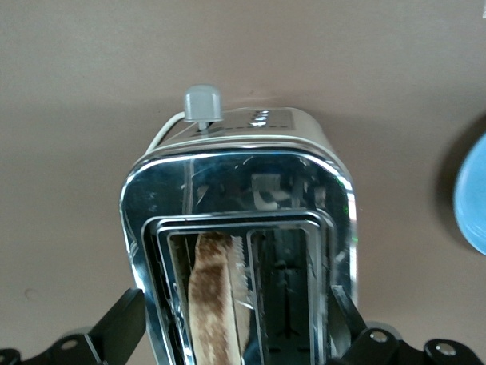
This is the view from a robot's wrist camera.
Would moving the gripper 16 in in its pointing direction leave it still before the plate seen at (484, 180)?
No.
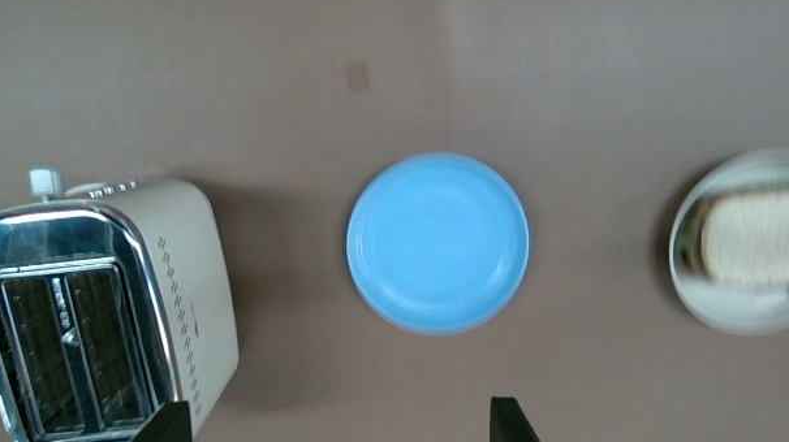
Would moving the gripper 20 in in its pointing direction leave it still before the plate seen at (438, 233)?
No.
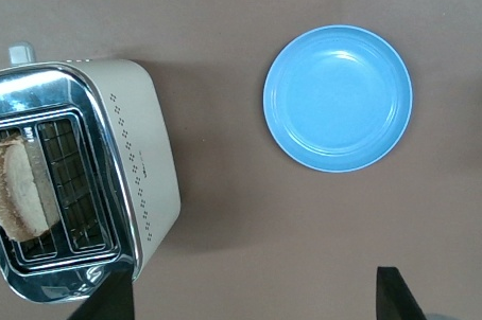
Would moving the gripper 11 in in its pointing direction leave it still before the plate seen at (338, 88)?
Yes.
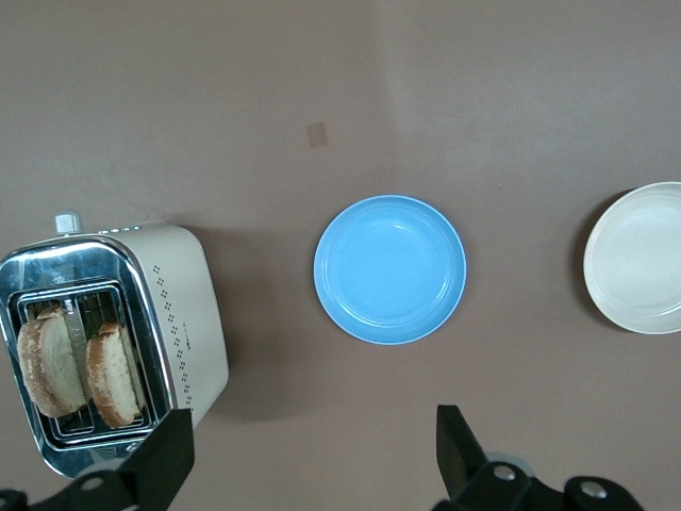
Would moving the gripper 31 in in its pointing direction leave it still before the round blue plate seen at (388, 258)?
No.
